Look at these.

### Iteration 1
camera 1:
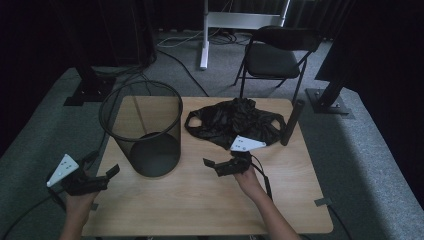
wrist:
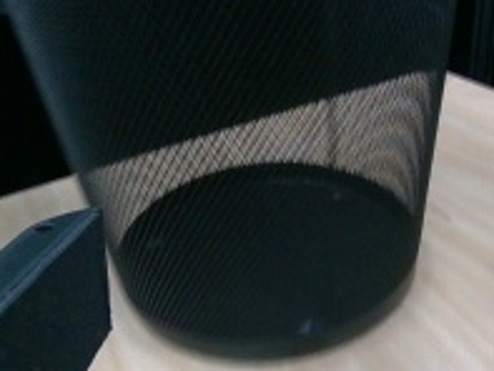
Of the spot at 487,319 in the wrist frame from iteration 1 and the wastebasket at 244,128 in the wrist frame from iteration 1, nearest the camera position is the wastebasket at 244,128 in the wrist frame from iteration 1.

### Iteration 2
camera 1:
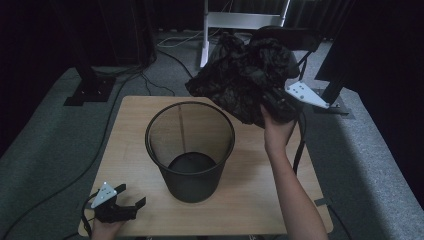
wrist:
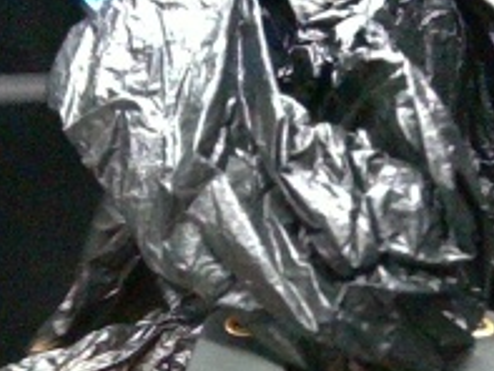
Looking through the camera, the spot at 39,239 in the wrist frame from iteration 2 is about 137.8 centimeters away.
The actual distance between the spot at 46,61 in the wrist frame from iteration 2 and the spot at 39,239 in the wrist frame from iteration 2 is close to 43.6 centimeters.
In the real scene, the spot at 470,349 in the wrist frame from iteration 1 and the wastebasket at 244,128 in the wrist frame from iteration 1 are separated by 16.7 centimeters, point to point.
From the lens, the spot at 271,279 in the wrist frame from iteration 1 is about 25.5 centimeters away.
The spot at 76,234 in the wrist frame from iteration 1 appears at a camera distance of 8.5 centimeters.
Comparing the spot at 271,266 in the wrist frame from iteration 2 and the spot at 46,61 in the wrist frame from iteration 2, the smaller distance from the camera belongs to the spot at 271,266 in the wrist frame from iteration 2.
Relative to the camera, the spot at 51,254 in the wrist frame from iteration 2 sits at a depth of 141.1 centimeters.
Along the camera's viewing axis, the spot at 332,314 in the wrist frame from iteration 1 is 27.1 centimeters out.
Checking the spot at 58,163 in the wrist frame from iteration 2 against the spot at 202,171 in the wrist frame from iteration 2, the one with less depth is the spot at 202,171 in the wrist frame from iteration 2.
